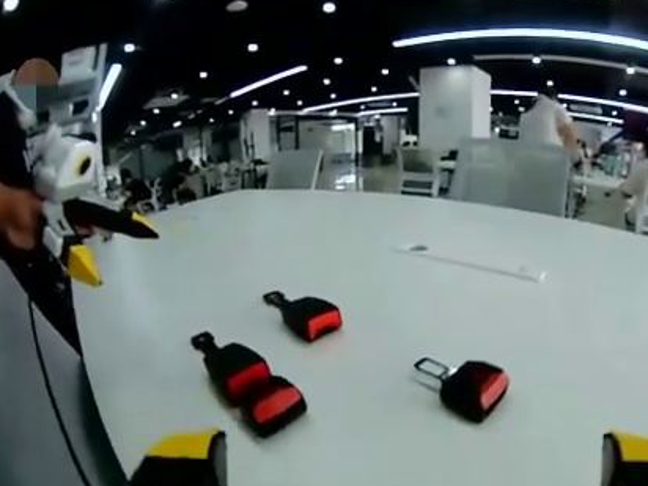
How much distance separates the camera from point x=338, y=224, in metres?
0.90 metres
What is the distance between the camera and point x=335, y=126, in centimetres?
646 centimetres
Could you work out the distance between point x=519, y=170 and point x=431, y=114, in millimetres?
4374 millimetres
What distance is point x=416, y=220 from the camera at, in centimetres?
87 centimetres
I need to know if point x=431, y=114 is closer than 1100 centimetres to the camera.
yes
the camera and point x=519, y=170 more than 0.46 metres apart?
yes
